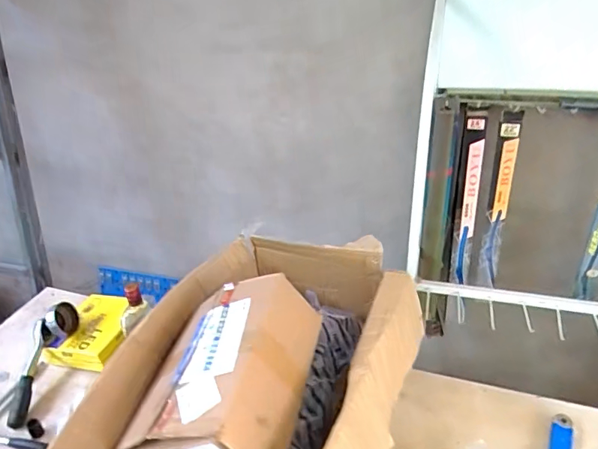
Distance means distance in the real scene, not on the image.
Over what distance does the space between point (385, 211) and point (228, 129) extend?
1.762ft

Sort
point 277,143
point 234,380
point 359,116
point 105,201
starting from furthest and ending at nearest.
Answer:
point 105,201 > point 277,143 > point 359,116 > point 234,380

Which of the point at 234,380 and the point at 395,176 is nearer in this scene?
the point at 234,380

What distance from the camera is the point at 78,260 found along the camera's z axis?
5.850ft

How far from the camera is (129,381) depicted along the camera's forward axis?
0.79m

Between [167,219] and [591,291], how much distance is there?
1.38m

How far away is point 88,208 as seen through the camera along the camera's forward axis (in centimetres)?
167.3

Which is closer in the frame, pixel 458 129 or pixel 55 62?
pixel 458 129

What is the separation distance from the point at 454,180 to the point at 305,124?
1.396ft

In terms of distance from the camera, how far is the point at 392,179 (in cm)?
134.2

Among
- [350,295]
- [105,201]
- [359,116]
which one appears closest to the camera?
[350,295]

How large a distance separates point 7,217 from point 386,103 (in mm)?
1526

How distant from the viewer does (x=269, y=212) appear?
1.52 metres

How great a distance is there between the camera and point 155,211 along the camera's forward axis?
1621 millimetres

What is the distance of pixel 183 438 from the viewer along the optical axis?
0.62 metres

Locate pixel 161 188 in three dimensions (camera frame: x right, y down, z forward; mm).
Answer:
(-459, -122, 1541)

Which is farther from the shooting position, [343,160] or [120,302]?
[343,160]

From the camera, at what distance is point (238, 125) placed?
4.424ft

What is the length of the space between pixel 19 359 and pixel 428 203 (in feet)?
3.53

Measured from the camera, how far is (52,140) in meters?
1.52

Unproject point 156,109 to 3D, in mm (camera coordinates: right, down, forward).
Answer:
(-416, -337, 1347)

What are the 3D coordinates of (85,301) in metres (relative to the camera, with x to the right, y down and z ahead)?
(-0.532, 0.192, 1.156)

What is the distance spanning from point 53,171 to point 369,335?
1306 millimetres
